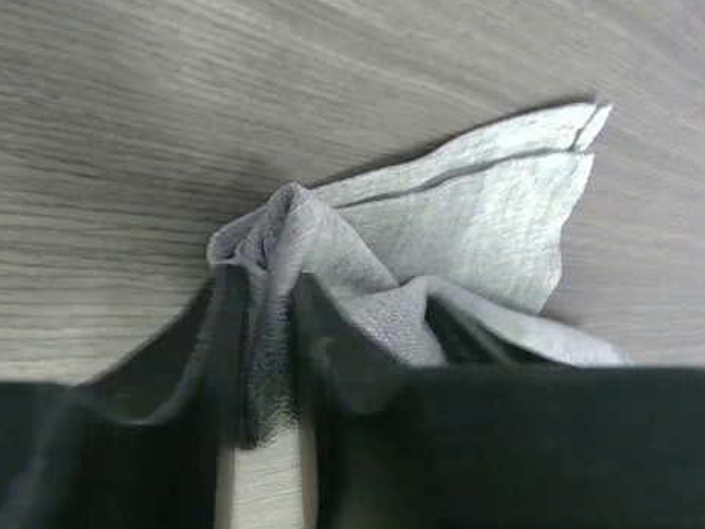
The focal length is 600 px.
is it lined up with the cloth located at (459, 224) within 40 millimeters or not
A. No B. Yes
A
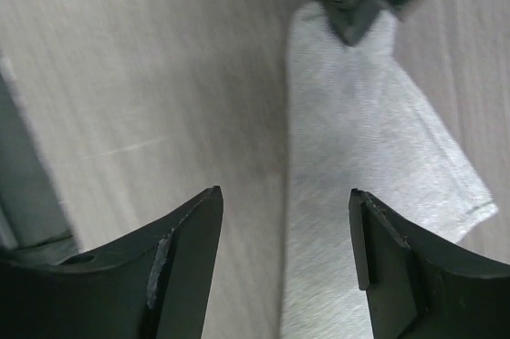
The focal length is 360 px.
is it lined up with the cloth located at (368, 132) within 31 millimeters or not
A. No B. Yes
A
